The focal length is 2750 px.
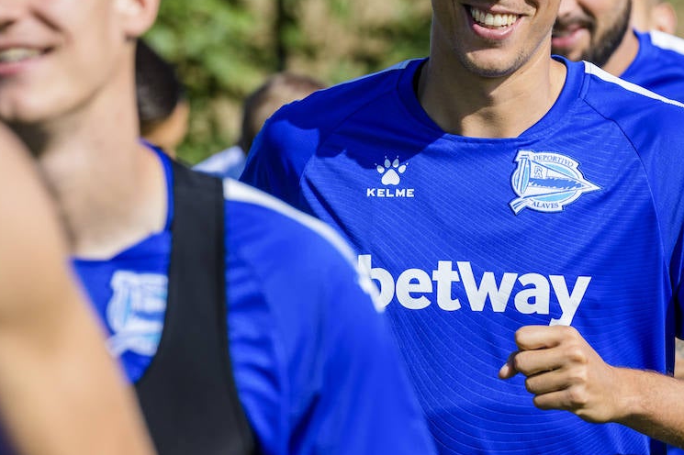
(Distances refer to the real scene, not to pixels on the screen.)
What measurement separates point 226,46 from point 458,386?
7.40 metres

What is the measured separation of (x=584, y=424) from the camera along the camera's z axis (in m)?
5.52

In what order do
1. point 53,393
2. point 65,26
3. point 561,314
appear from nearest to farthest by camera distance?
point 53,393, point 65,26, point 561,314

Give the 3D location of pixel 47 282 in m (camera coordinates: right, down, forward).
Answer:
(-0.32, 0.06, 3.02)

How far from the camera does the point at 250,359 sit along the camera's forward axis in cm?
404

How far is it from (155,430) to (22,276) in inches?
40.7

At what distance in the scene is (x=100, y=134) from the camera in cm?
417

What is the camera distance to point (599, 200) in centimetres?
560

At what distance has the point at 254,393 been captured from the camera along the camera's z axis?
406cm

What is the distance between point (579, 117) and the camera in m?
5.82

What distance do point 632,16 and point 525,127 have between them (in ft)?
6.85

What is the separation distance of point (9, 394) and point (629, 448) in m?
2.69

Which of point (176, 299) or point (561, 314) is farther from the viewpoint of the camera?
point (561, 314)

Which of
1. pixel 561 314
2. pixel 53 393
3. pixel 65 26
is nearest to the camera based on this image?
pixel 53 393

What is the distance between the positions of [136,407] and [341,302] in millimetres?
352

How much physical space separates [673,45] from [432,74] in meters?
2.06

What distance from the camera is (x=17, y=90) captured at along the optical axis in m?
3.99

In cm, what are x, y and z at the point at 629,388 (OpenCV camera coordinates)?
(51, 29, 492)

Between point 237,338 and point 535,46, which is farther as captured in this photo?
point 535,46

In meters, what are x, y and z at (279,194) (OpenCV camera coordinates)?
(-0.13, -0.07, 5.87)

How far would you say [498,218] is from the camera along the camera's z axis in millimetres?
5615

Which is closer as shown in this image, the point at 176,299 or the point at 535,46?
the point at 176,299

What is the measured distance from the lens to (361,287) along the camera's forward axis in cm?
421
